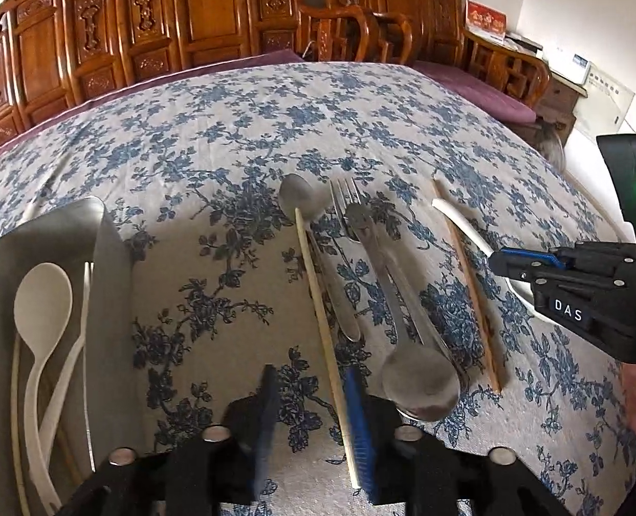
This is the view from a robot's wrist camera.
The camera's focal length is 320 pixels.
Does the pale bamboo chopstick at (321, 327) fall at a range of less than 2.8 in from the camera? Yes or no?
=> no
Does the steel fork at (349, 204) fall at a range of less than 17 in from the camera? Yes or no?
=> yes
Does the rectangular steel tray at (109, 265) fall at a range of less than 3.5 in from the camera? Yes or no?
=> no
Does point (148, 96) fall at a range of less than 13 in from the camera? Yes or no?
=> no
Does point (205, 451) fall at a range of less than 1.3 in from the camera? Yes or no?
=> no
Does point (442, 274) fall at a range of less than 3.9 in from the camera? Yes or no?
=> no
